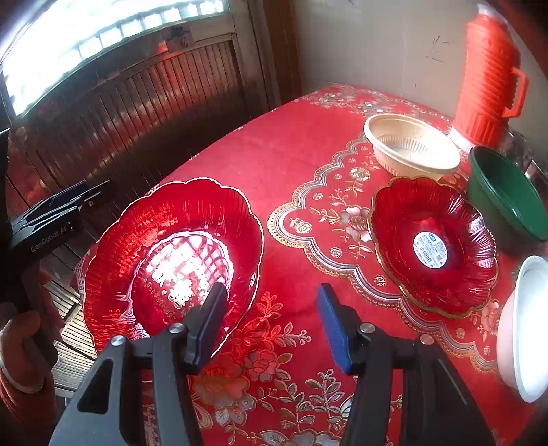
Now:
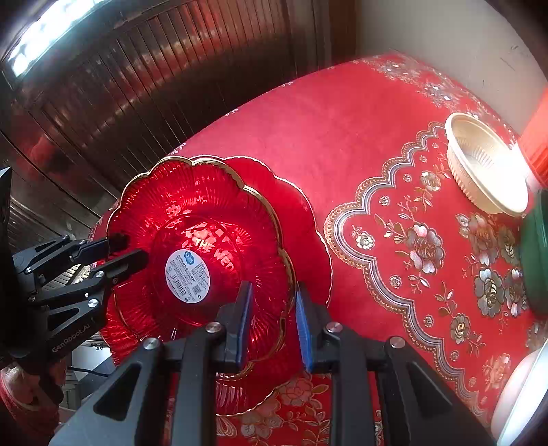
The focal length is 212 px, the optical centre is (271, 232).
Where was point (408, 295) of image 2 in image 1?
[350, 261]
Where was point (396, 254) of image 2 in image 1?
[332, 232]
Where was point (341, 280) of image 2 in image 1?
[285, 259]
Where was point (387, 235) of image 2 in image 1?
[322, 220]
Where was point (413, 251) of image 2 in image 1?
[348, 227]
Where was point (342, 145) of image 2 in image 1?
[280, 165]
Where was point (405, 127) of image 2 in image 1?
[336, 141]
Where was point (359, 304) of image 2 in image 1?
[304, 275]
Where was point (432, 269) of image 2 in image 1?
[371, 237]
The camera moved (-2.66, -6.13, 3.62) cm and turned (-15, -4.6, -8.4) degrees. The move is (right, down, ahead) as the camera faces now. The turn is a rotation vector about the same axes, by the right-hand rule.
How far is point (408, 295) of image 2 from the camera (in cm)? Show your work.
Match in image 1: (350, 261)
Lens distortion: too large to triangulate
Depth by eye ≈ 14.3 cm
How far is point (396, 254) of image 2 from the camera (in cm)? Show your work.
Match in image 1: (332, 232)
Lens distortion: too large to triangulate
Depth by eye ≈ 15.8 cm
